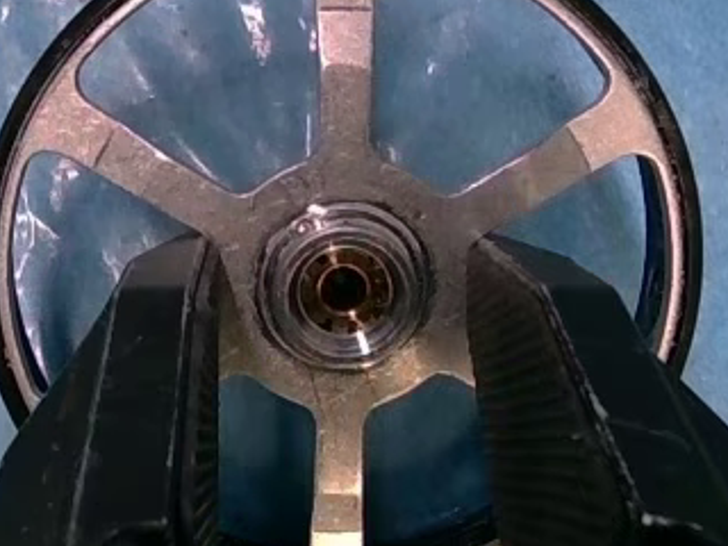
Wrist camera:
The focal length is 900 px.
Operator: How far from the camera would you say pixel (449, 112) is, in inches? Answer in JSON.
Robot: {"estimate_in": 5.1}
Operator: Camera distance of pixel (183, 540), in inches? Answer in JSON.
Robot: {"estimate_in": 2.5}
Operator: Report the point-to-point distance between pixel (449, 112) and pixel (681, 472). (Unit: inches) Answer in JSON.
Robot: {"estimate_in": 2.8}
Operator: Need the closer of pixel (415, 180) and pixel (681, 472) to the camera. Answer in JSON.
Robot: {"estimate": "pixel (681, 472)"}
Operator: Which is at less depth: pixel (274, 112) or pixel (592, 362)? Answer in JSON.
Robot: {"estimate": "pixel (592, 362)"}
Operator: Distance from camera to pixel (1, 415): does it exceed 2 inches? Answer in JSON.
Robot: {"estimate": true}
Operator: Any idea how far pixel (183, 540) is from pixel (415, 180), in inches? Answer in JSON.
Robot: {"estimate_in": 1.9}
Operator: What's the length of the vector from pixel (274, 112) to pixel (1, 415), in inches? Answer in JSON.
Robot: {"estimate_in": 2.2}
